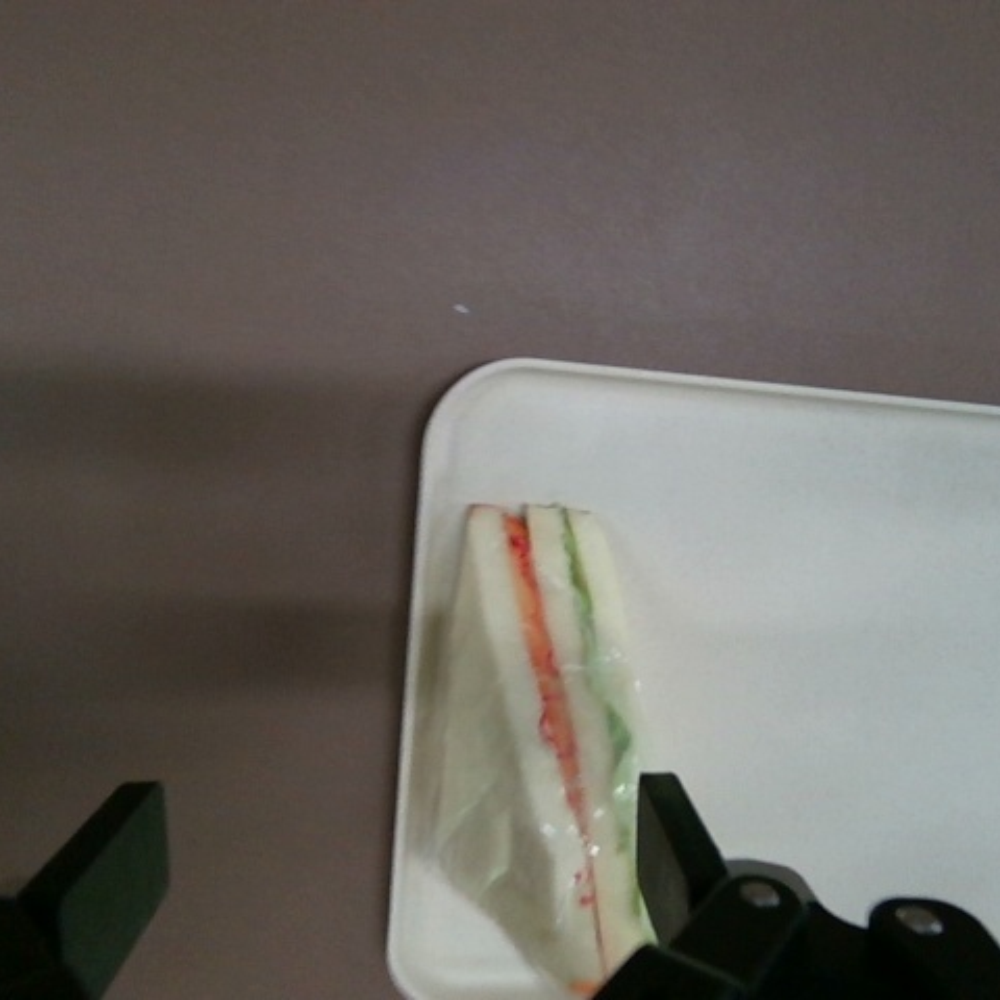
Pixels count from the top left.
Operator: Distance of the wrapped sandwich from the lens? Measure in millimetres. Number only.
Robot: 239
